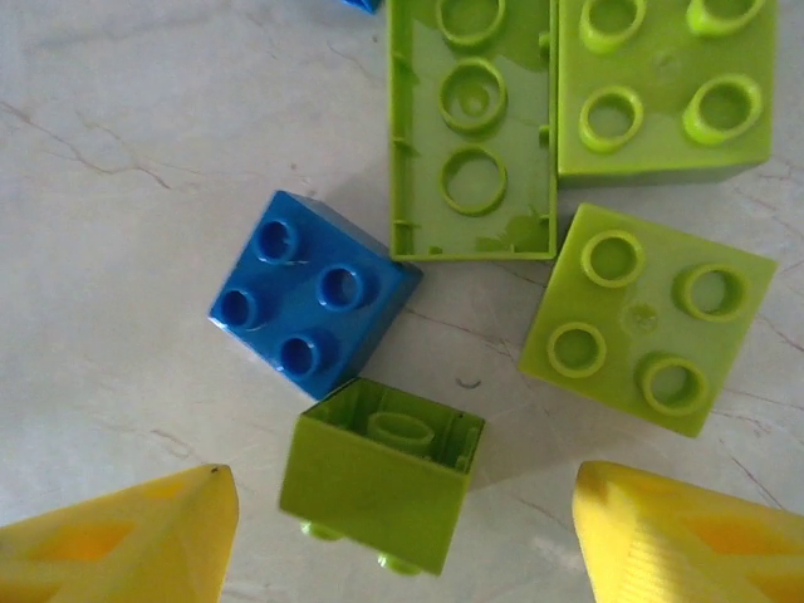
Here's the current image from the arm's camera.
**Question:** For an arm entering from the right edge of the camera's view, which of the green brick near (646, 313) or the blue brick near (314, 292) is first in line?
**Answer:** The green brick

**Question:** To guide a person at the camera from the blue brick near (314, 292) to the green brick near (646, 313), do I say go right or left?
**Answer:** Right

